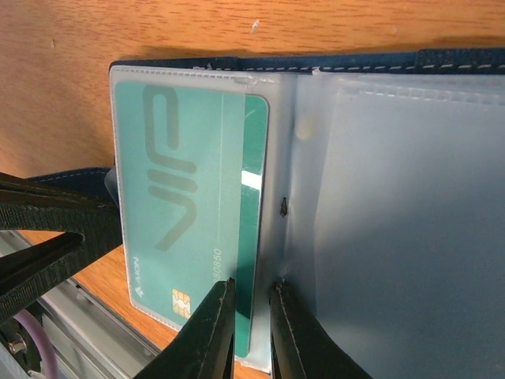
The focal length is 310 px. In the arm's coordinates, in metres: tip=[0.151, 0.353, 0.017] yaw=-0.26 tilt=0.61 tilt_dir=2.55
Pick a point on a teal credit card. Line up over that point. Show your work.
Teal credit card: at (190, 144)
Going straight down, the gripper lands at: (252, 297)
Offset right in the picture ~ -0.016 m
Offset up in the picture ~ 0.046 m
Picture right, in the arm's axes = (cos(yaw), sin(yaw)) = (cos(-0.26), sin(-0.26)) = (0.966, -0.257)
Picture up, in the arm's axes = (-sin(yaw), cos(yaw)) = (0.257, 0.966)
Move = offset right * picture right + offset up * picture up = -0.016 * (0.966, -0.257) + 0.046 * (0.257, 0.966) = (-0.004, 0.049) m
Goal = tip + move = (0.151, 0.353) + (-0.004, 0.049) = (0.147, 0.402) m
Length of the move = sqrt((-0.004)**2 + 0.049**2) = 0.049 m
Lined up before the move (within 0.02 m)? 0.049 >= 0.02, so no
